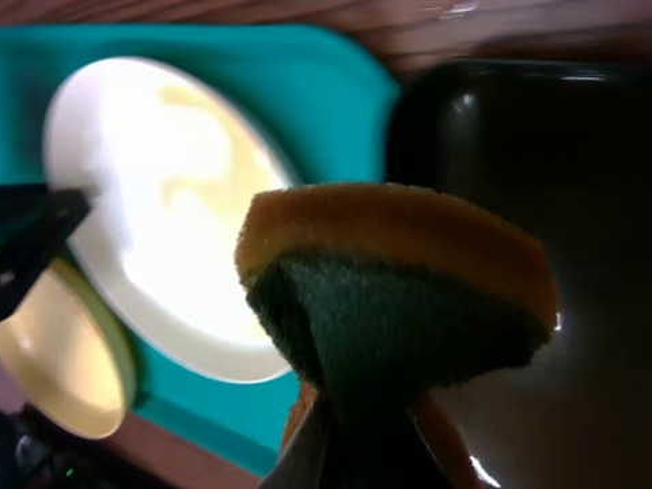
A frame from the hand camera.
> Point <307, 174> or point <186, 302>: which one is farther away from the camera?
Point <186, 302>.
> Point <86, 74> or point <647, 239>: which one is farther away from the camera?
Point <86, 74>.
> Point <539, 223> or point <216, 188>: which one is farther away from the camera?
Point <216, 188>.
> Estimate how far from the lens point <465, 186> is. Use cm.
It's about 16.8 cm away.
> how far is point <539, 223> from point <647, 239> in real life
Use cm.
Just about 3.5 cm.
